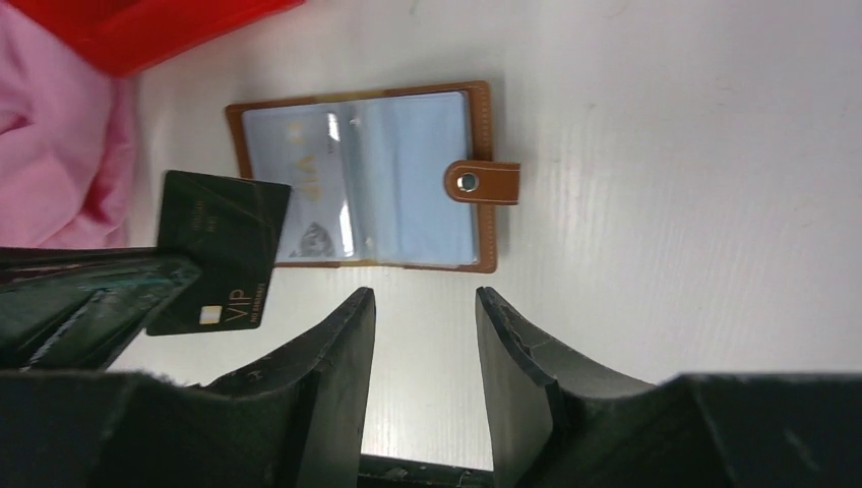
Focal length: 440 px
(1) Which way should the end effector shift to line up with the brown card holder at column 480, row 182, left or right?
Solution: Right.
(2) Which way should the end effector shift to line up with the dark card at column 223, row 212, left or right?
Solution: Left.
(3) Which way should the end effector shift to line up with the red bin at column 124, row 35, left or right?
Solution: Left.
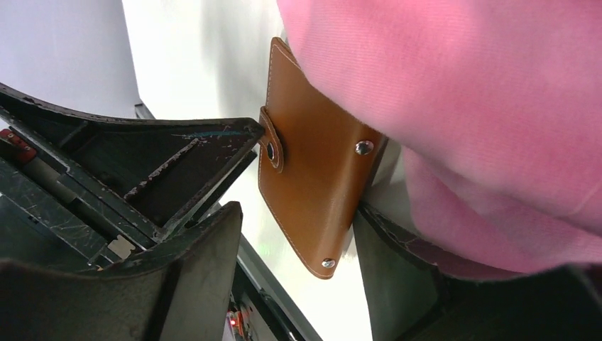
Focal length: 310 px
(4) Which way should the end effector shift to line up with the pink cloth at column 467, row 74, left or right?
Solution: Right.
(5) Which way should the end effector shift to line up with the brown card holder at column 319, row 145, left or right?
Solution: Right.
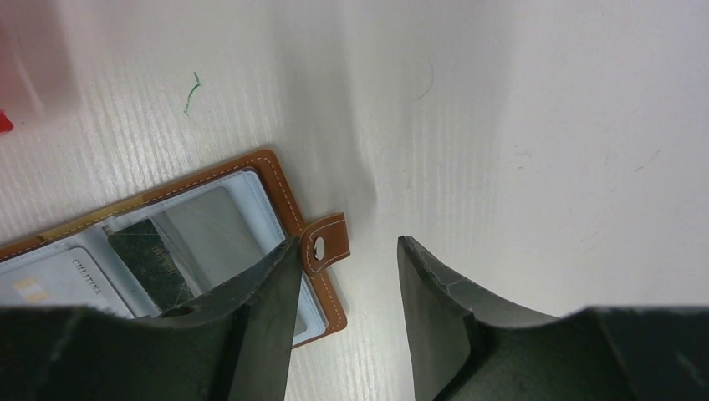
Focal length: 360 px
(6) Which way should the end effector shift to line up with the thin dark credit card at column 136, row 241, left or right?
Solution: Left.
(7) Which way should the end effector shift to line up with the pale silver VIP card at column 63, row 280, left or right?
Solution: Left.
